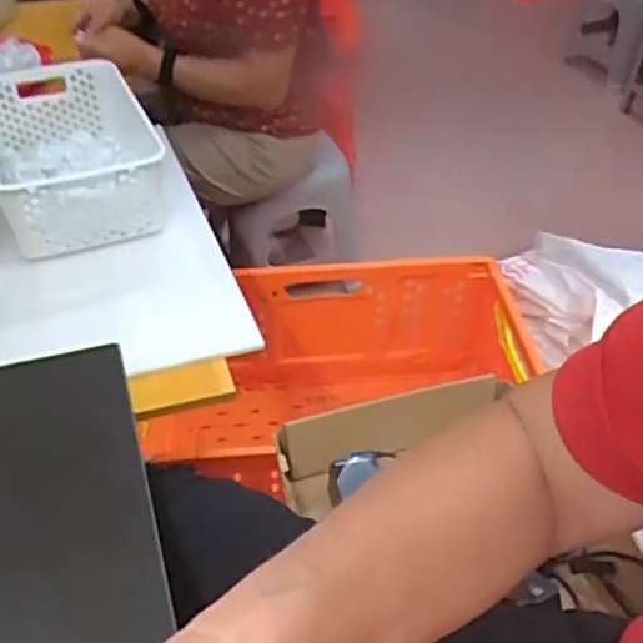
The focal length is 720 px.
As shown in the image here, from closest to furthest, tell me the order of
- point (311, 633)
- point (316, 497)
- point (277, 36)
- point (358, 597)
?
1. point (311, 633)
2. point (358, 597)
3. point (316, 497)
4. point (277, 36)

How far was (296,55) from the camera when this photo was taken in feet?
3.83

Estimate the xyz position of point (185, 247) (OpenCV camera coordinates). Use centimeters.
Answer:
(-16.2, -8.7, 86.1)

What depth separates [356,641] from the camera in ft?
0.71

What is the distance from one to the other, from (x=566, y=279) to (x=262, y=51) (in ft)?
2.07

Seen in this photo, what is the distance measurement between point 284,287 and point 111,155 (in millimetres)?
395

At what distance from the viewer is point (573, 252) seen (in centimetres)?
154.7

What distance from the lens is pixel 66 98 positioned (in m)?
1.04

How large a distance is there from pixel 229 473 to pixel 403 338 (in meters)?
0.57

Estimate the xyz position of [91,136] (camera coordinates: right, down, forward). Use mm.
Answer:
(-340, -273, 1074)

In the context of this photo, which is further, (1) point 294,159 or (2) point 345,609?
(1) point 294,159

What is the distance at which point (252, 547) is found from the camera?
1.208ft

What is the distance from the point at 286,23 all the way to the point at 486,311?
610 millimetres

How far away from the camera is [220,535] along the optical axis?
36.5cm

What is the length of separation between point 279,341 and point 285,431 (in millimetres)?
569

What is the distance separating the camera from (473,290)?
1.32 meters

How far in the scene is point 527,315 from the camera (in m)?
1.33

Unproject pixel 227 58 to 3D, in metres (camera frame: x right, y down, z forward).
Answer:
(-0.155, -0.433, 1.212)

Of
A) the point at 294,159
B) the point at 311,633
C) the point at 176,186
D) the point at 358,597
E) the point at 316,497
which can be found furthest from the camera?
the point at 294,159

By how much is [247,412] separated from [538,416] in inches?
42.74

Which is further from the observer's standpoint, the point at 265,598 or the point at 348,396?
the point at 348,396

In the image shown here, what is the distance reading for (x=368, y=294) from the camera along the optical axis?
1.34 metres

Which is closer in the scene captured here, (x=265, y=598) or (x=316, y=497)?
(x=265, y=598)
